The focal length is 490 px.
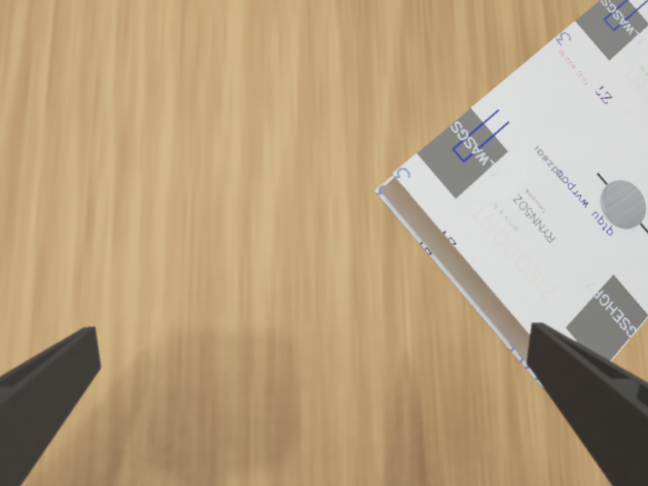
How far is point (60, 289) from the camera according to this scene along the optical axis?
0.196 metres

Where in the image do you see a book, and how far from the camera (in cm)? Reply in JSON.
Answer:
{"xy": [545, 187], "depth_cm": 22.0}

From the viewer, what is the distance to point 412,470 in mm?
211

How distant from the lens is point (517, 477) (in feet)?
0.719

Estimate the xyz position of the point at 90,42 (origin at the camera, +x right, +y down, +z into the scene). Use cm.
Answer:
(-10.3, -8.8, 21.7)

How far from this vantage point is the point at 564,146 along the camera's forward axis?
22.6 centimetres

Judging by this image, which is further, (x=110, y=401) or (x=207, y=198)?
(x=207, y=198)

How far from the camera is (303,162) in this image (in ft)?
0.743

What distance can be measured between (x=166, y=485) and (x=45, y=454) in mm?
46

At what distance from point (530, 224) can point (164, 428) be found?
0.175 metres

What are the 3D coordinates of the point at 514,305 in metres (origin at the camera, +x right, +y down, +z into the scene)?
(0.080, 0.026, 0.206)

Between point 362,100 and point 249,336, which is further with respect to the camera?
point 362,100

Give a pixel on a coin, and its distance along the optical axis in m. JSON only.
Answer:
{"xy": [622, 204], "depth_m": 0.224}

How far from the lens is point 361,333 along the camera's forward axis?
21.7 cm

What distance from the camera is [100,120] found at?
211 millimetres

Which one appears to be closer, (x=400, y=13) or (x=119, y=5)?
(x=119, y=5)

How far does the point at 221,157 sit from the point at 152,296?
0.067 metres

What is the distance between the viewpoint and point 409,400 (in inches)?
8.50

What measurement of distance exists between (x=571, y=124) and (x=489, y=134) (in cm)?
4.3
